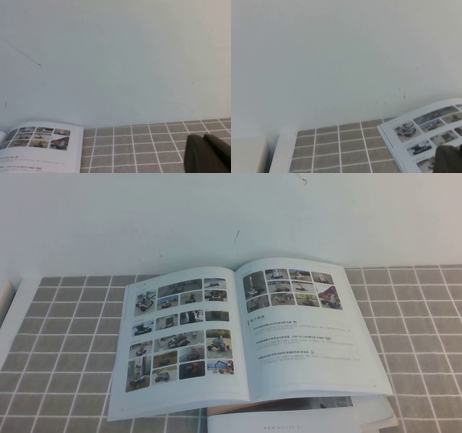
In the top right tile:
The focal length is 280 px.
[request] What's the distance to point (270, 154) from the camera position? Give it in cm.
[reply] 64.6 centimeters
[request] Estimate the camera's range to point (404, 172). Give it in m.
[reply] 0.465 meters
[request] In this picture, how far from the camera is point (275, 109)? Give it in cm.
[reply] 62.6 centimeters
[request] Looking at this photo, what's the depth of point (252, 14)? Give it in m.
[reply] 0.527 meters
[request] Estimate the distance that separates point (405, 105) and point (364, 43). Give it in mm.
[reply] 185 millimeters
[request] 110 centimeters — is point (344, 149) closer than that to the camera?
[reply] yes
